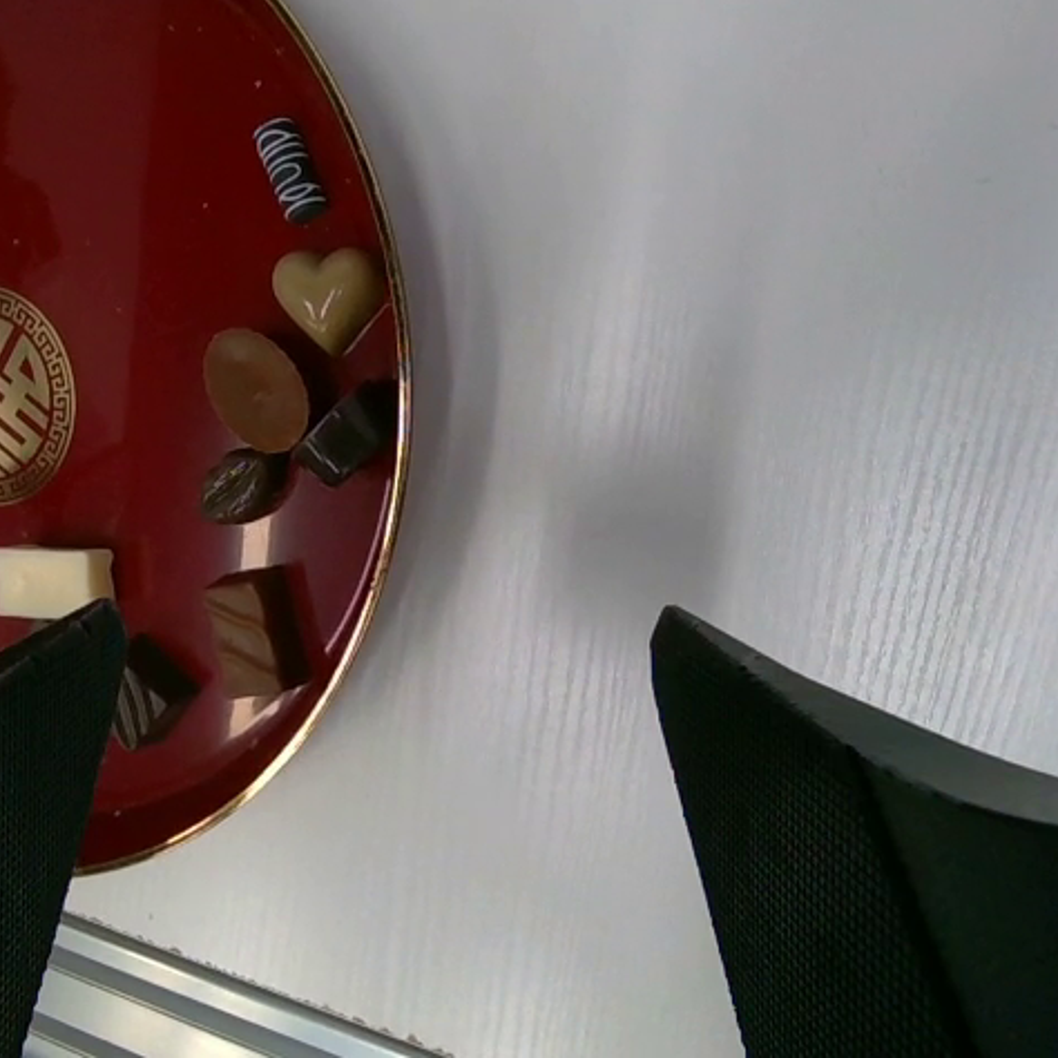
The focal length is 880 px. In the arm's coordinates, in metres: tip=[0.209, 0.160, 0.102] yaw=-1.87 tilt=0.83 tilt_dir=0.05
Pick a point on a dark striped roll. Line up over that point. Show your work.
Dark striped roll: at (289, 166)
Spot straight below the gripper: (508, 555)
Error right in the image ≈ -0.056 m
Error up in the image ≈ 0.101 m
Image right, in the arm's axes = (cos(yaw), sin(yaw)) = (cos(-1.87), sin(-1.87)) = (-0.295, -0.956)
Image up, in the arm's axes = (-sin(yaw), cos(yaw)) = (0.956, -0.295)
Move = error right * image right + error up * image up = -0.056 * (-0.295, -0.956) + 0.101 * (0.956, -0.295) = (0.113, 0.024) m
Target = tip + move = (0.209, 0.160) + (0.113, 0.024) = (0.322, 0.184) m
Distance to move = sqrt(0.113^2 + 0.024^2) = 0.116 m
Already lined up (within 0.02 m)? 0.116 >= 0.02, so no
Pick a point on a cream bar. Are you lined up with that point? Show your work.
Cream bar: at (50, 583)
Spot straight below the gripper: (508, 555)
Error right in the image ≈ -0.134 m
Error up in the image ≈ -0.014 m
Image right, in the arm's axes = (cos(yaw), sin(yaw)) = (cos(-1.87), sin(-1.87)) = (-0.295, -0.956)
Image up, in the arm's axes = (-sin(yaw), cos(yaw)) = (0.956, -0.295)
Move = error right * image right + error up * image up = -0.134 * (-0.295, -0.956) + (-0.014) * (0.956, -0.295) = (0.026, 0.132) m
Target = tip + move = (0.209, 0.160) + (0.026, 0.132) = (0.235, 0.292) m
Distance to move = sqrt(0.026^2 + 0.132^2) = 0.135 m
Lined up (within 0.02 m)? 0.135 >= 0.02, so no
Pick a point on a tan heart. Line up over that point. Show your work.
Tan heart: at (331, 293)
Spot straight below the gripper: (508, 555)
Error right in the image ≈ -0.044 m
Error up in the image ≈ 0.068 m
Image right, in the arm's axes = (cos(yaw), sin(yaw)) = (cos(-1.87), sin(-1.87)) = (-0.295, -0.956)
Image up, in the arm's axes = (-sin(yaw), cos(yaw)) = (0.956, -0.295)
Move = error right * image right + error up * image up = -0.044 * (-0.295, -0.956) + 0.068 * (0.956, -0.295) = (0.078, 0.022) m
Target = tip + move = (0.209, 0.160) + (0.078, 0.022) = (0.287, 0.182) m
Distance to move = sqrt(0.078^2 + 0.022^2) = 0.081 m
Already lined up (within 0.02 m)? 0.081 >= 0.02, so no
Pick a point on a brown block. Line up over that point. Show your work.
Brown block: at (262, 632)
Spot straight below the gripper: (508, 555)
Error right in the image ≈ -0.064 m
Error up in the image ≈ -0.023 m
Image right, in the arm's axes = (cos(yaw), sin(yaw)) = (cos(-1.87), sin(-1.87)) = (-0.295, -0.956)
Image up, in the arm's axes = (-sin(yaw), cos(yaw)) = (0.956, -0.295)
Move = error right * image right + error up * image up = -0.064 * (-0.295, -0.956) + (-0.023) * (0.956, -0.295) = (-0.003, 0.068) m
Target = tip + move = (0.209, 0.160) + (-0.003, 0.068) = (0.206, 0.228) m
Distance to move = sqrt((-0.003)^2 + 0.068^2) = 0.068 m
Already lined up (within 0.02 m)? 0.068 >= 0.02, so no
